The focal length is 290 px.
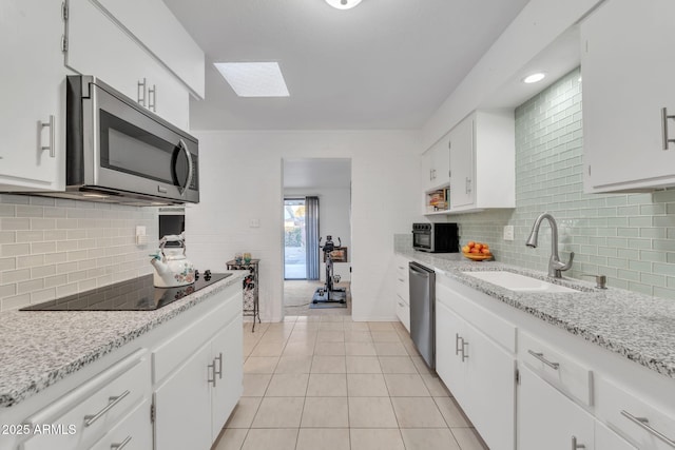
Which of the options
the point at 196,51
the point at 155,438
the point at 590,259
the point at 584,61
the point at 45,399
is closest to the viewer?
the point at 45,399

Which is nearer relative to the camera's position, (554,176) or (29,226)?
(29,226)

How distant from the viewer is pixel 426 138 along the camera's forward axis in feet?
11.6

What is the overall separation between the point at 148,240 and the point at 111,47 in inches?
44.5

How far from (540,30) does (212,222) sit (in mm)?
3582

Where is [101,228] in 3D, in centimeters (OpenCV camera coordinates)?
(-125, 2, 156)

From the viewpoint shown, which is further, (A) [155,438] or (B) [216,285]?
(B) [216,285]

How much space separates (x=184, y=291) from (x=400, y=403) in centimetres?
161

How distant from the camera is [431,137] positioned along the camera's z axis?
131 inches

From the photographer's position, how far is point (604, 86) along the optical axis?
1.17 m

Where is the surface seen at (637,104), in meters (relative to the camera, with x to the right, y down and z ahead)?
(1.06, -0.43, 1.04)

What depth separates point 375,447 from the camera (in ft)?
5.36

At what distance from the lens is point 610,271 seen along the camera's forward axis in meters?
1.52

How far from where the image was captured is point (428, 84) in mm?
2568

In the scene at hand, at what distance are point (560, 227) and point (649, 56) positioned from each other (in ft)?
3.60

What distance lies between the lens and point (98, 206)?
60.9 inches

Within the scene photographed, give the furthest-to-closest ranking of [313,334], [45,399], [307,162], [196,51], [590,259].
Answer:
[307,162] → [313,334] → [196,51] → [590,259] → [45,399]

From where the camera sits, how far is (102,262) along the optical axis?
61.5 inches

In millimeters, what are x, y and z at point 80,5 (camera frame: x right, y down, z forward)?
(-954, -815, 1095)

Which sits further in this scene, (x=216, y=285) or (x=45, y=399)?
(x=216, y=285)

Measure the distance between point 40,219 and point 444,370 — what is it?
96.2 inches

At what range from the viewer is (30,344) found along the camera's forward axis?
0.79 meters

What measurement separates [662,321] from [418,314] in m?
1.79
